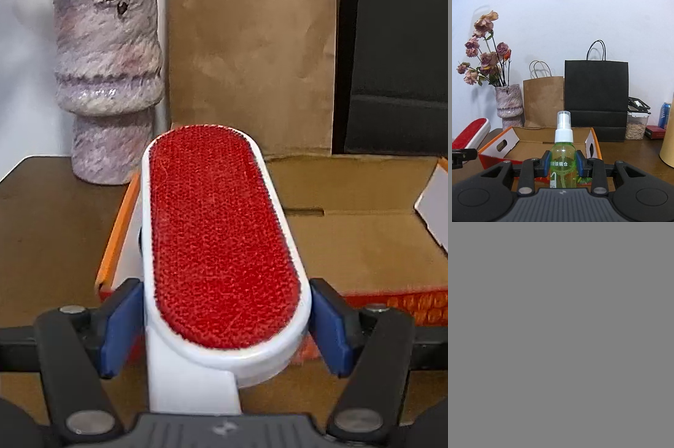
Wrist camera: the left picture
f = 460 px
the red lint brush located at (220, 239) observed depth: 15.6 cm
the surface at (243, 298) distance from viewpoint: 13.6 cm
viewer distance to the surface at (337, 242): 46.4 cm
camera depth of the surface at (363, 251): 44.8 cm
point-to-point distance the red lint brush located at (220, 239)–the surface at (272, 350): 4.7 cm
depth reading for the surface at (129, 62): 48.4 cm
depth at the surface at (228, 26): 51.4 cm
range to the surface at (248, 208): 16.8 cm
